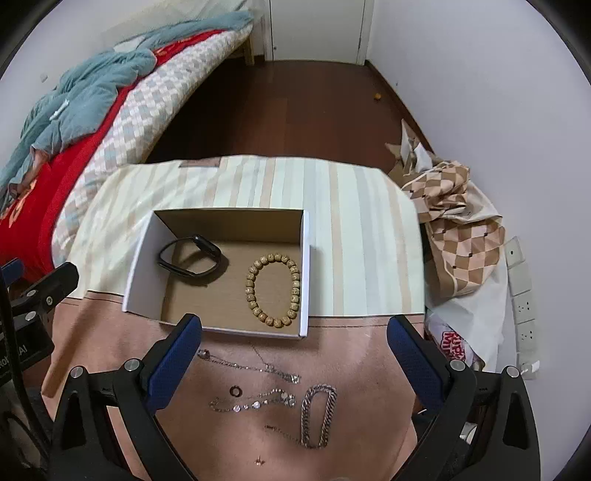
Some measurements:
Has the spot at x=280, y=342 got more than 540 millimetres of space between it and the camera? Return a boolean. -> False
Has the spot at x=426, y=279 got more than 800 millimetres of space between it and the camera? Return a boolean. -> False
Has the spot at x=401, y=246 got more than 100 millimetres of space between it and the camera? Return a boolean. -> True
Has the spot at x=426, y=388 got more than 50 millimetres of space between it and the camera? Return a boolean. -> True
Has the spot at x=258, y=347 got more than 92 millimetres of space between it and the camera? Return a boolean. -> True
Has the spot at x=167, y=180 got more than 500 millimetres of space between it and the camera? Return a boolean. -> False
